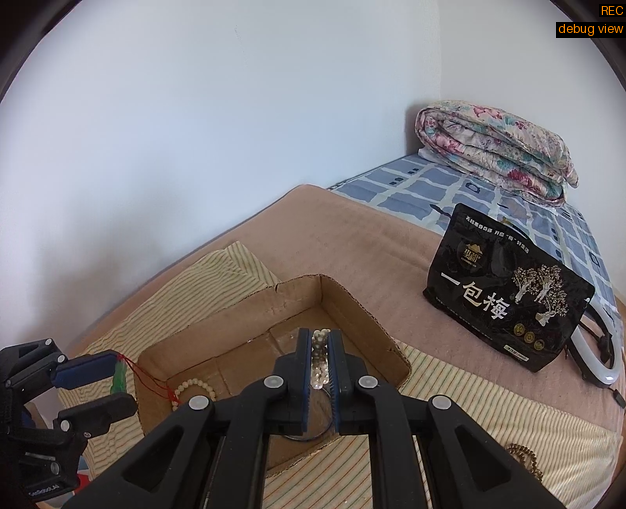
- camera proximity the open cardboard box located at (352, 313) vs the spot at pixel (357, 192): the open cardboard box located at (352, 313)
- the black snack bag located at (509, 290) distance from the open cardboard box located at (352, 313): 8.2 inches
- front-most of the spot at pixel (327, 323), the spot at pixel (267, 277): the spot at pixel (327, 323)
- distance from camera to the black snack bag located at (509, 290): 9.2 inches
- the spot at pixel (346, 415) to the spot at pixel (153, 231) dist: 17.8 inches
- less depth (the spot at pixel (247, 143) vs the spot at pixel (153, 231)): the spot at pixel (153, 231)
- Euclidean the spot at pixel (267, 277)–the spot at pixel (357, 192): 15.6 inches
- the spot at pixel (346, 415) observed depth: 2.7 inches
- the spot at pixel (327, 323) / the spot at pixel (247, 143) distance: 15.1 inches
